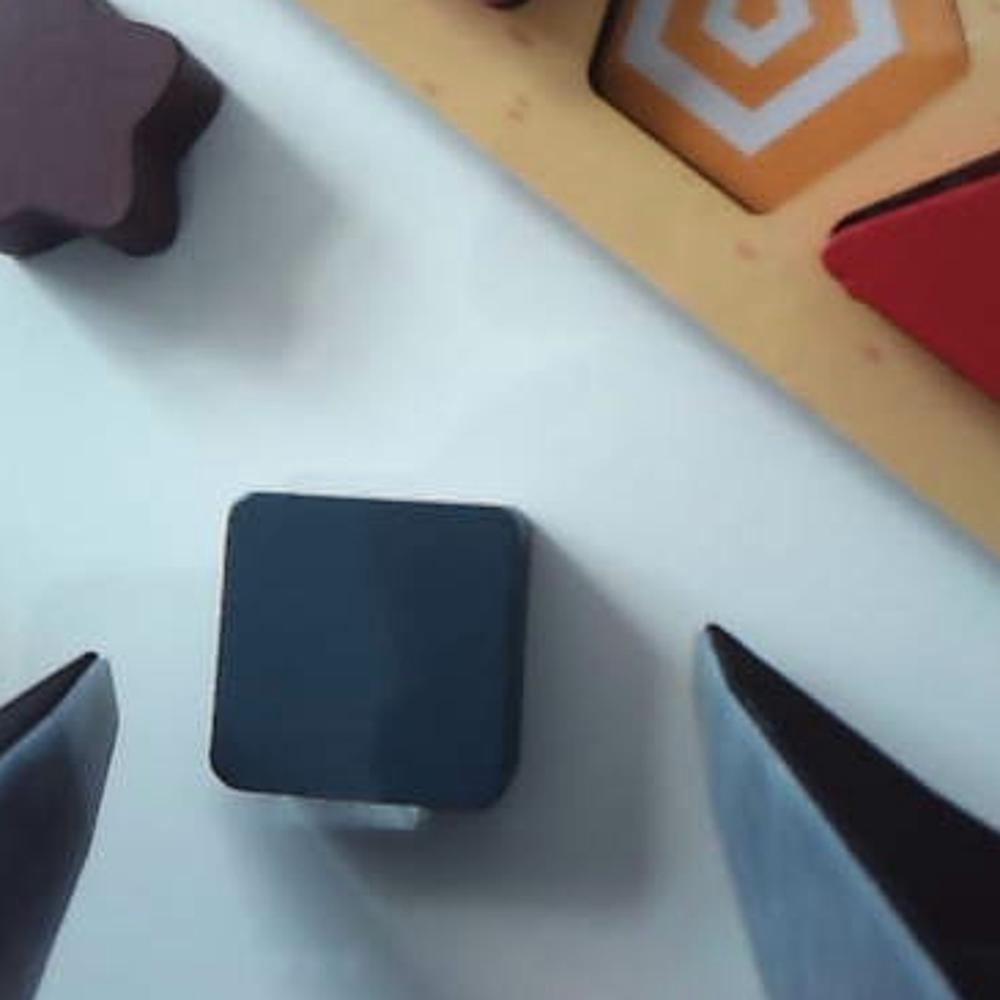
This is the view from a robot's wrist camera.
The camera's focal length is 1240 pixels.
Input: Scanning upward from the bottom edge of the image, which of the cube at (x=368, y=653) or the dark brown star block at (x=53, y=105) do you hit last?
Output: the dark brown star block
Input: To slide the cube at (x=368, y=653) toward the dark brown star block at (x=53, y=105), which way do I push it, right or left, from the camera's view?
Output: left
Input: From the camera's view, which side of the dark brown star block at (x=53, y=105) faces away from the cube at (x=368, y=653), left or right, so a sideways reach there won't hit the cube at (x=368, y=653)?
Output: left
